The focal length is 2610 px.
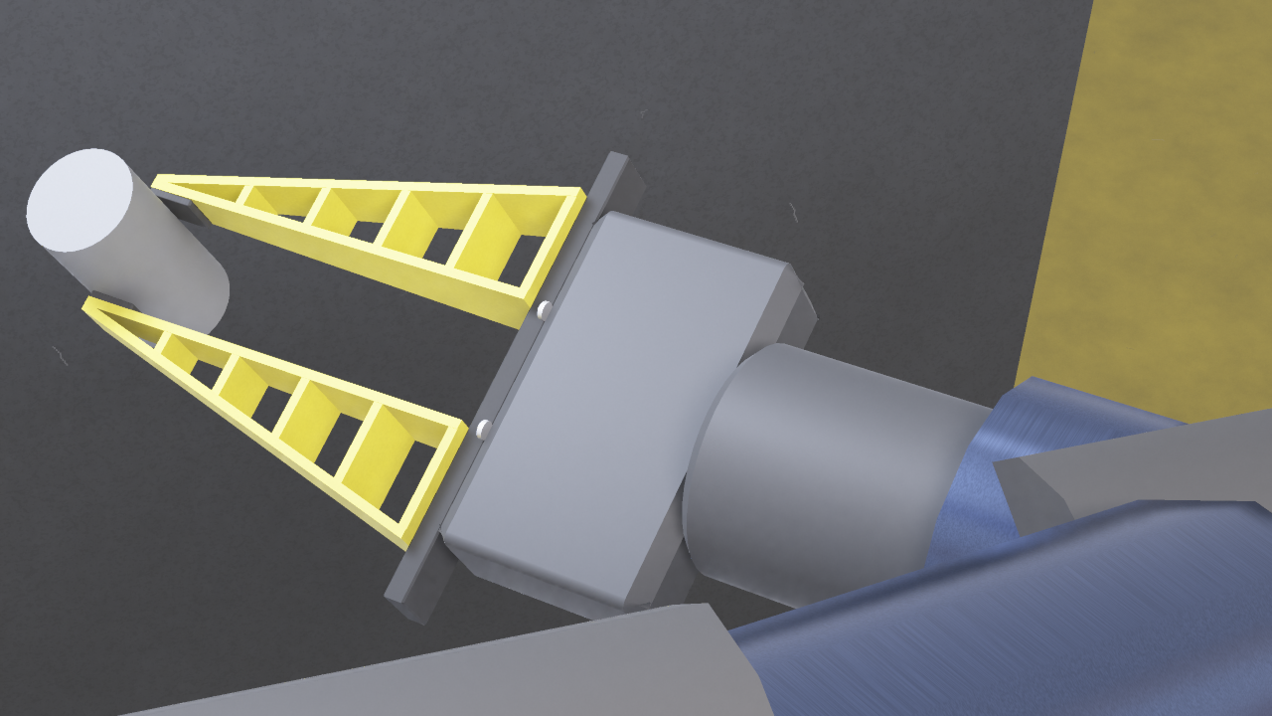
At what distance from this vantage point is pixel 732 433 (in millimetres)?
594

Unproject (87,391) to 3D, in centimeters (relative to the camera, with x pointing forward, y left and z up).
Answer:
(112.9, 23.7, -1.4)

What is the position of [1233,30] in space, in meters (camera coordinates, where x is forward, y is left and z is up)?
(2.625, -0.602, 0.330)

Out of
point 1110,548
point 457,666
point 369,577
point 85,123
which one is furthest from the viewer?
point 369,577

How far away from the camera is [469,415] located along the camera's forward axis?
1.22 metres

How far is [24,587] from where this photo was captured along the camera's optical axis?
3.949 ft

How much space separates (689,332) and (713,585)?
754 mm

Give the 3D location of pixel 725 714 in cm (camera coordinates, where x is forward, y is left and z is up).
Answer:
(33.7, -1.2, -4.6)

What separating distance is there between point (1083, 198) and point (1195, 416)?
0.28m

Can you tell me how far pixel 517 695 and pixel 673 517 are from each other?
0.880 ft

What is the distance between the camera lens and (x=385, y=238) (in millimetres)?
670

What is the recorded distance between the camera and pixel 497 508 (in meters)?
0.62

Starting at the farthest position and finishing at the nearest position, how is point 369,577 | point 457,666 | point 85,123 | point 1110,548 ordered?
1. point 369,577
2. point 85,123
3. point 1110,548
4. point 457,666

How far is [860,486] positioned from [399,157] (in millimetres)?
545

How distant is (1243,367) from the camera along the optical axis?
7.517ft

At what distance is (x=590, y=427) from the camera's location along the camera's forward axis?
2.050 feet

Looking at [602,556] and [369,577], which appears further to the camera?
[369,577]

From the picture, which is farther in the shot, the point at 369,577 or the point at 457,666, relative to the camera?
the point at 369,577

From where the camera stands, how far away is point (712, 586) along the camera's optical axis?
4.498ft

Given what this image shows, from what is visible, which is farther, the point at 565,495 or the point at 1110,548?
the point at 565,495

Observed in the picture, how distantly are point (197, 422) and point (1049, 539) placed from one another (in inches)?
28.63

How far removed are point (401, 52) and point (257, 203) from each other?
0.36 metres

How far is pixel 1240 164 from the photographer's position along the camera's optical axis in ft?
8.14
